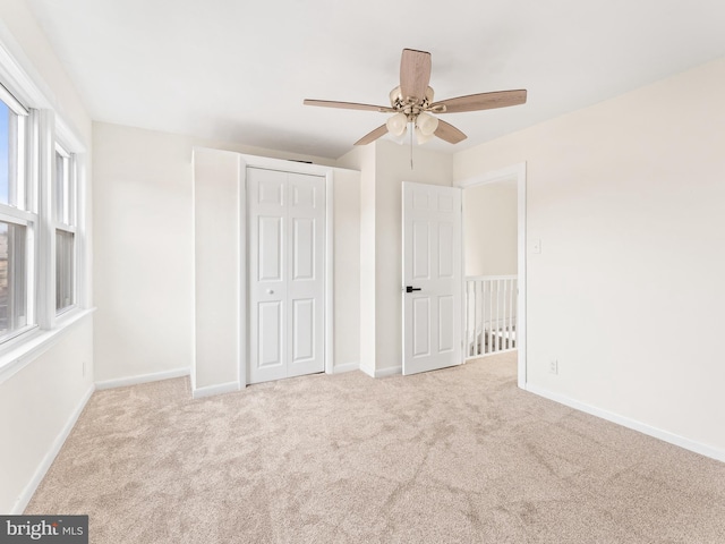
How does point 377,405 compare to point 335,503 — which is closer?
point 335,503

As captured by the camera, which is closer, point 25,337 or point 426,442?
point 25,337

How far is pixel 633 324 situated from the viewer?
2430 mm

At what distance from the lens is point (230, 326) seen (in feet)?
10.4

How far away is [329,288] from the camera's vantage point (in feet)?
11.8

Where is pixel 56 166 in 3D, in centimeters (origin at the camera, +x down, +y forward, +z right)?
(-75, 237, -218)

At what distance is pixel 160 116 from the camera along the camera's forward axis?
2.93 m

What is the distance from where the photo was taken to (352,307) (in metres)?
3.76

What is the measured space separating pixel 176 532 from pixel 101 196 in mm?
2919

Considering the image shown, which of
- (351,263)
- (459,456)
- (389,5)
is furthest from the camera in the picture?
(351,263)

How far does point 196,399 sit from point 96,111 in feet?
8.59

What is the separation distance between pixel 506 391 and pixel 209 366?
277cm

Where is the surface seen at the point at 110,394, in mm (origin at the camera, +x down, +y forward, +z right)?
(1106, 3006, -2269)

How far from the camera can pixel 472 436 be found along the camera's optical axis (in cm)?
229

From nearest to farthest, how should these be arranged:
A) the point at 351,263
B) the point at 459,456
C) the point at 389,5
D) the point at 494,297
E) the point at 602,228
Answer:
the point at 389,5
the point at 459,456
the point at 602,228
the point at 351,263
the point at 494,297

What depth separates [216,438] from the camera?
7.50 ft

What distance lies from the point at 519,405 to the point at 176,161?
3.94m

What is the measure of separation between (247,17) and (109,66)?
1.15 metres

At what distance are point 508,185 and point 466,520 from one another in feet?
17.0

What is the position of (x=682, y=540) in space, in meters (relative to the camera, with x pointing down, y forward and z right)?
(1.17, 1.46, 1.40)

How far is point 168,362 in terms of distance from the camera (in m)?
3.41

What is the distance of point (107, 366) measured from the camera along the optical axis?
3.15 meters

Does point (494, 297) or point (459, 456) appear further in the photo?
point (494, 297)
